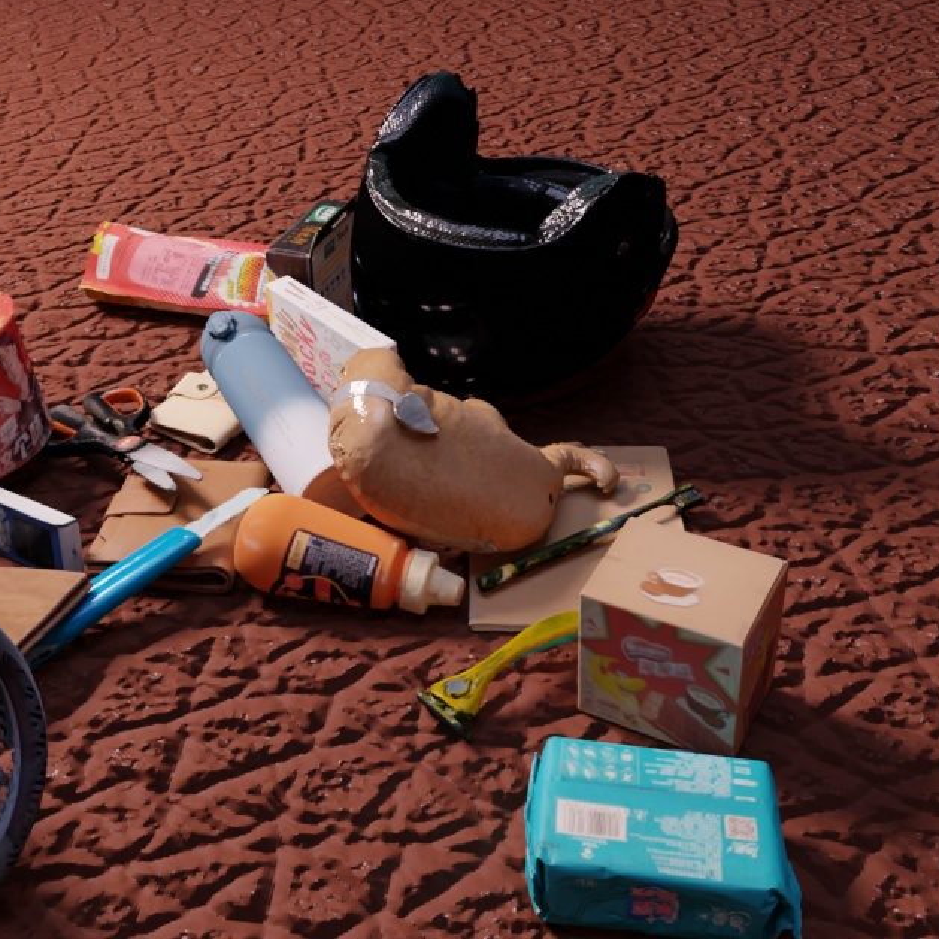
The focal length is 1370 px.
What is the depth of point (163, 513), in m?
0.96
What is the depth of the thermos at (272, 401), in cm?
102.9
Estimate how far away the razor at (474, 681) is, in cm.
82.0
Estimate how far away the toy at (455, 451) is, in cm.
93.0
